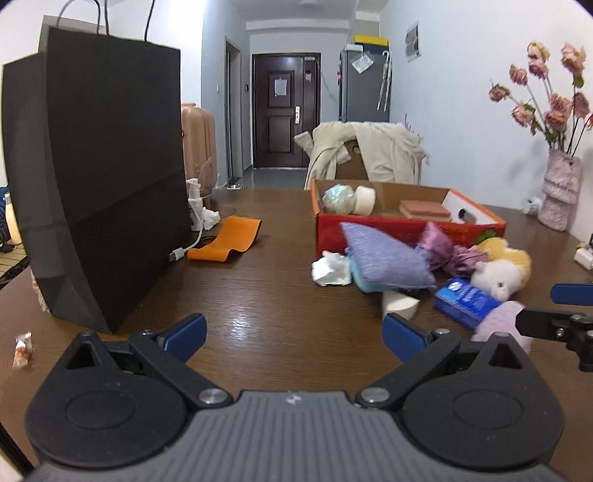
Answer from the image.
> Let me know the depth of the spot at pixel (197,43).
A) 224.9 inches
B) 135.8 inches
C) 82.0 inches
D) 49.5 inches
C)
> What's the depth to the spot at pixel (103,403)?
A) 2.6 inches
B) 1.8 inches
B)
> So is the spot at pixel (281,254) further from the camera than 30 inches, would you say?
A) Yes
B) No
B)
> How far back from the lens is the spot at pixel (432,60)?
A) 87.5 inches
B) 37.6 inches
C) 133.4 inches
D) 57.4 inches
D)
